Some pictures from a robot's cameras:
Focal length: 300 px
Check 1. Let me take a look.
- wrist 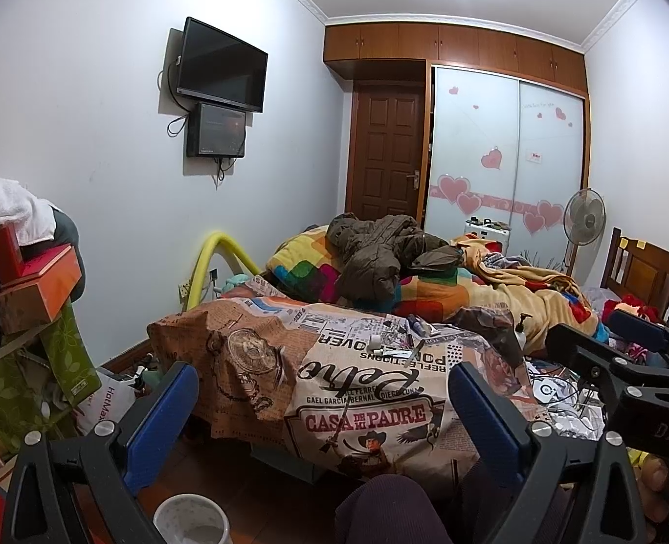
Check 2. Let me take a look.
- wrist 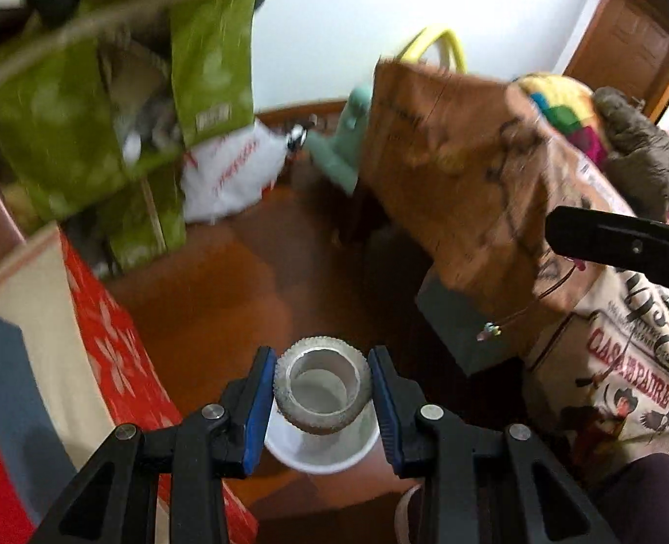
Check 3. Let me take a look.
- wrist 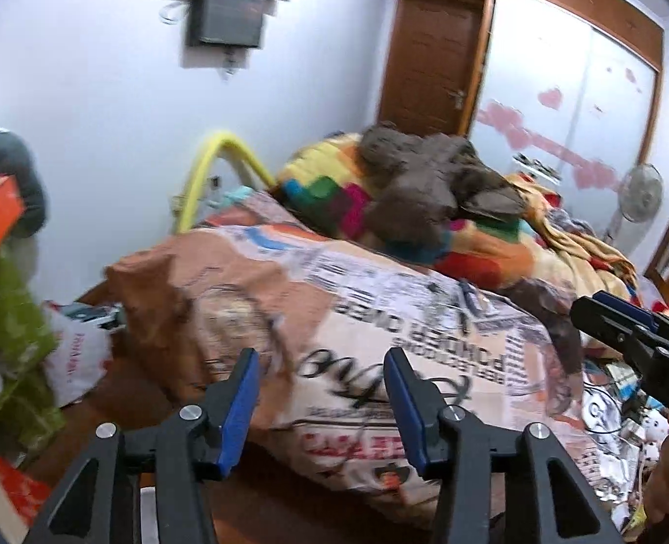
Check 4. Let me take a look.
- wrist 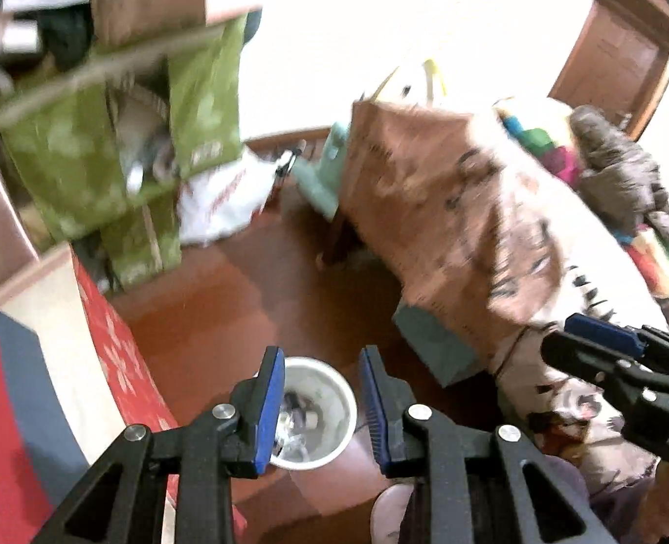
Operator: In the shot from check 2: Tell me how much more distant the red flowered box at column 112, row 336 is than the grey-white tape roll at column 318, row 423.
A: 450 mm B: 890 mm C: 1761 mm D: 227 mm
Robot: D
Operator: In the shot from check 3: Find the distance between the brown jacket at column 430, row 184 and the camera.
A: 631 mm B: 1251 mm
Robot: A
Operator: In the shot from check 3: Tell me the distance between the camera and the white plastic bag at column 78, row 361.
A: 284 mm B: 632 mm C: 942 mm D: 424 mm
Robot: B
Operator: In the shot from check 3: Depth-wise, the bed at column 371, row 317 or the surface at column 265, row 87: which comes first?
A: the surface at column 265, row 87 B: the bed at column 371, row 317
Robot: B
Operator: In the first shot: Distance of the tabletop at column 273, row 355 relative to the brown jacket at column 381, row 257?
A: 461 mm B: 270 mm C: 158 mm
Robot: A
